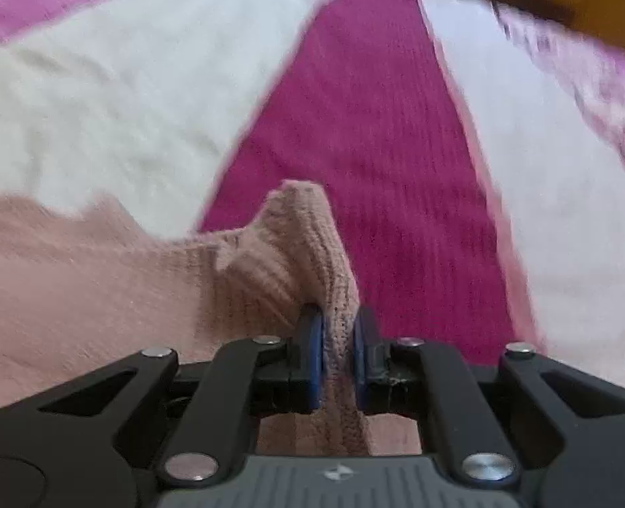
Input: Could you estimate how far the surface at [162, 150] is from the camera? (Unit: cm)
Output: approx. 32.2 centimetres
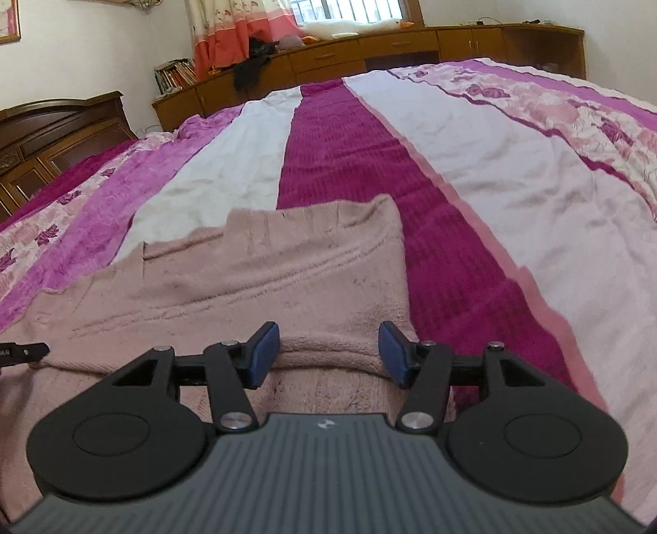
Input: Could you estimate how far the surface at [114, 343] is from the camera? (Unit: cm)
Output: approx. 20.7 centimetres
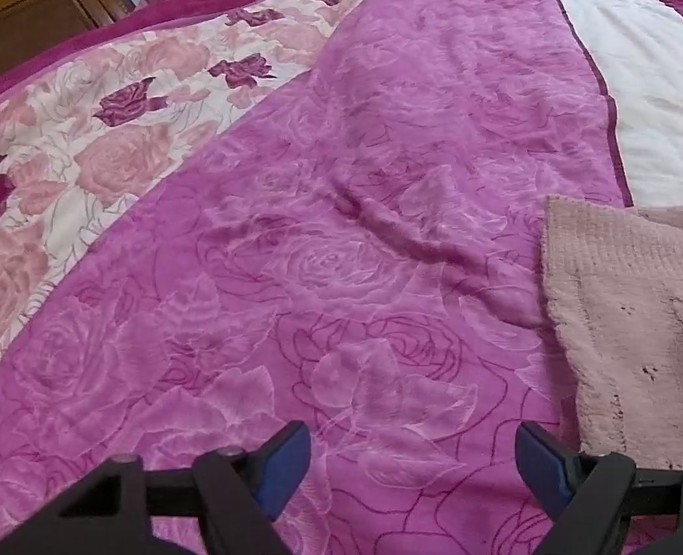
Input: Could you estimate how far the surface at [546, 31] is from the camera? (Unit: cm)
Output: approx. 62.8 centimetres
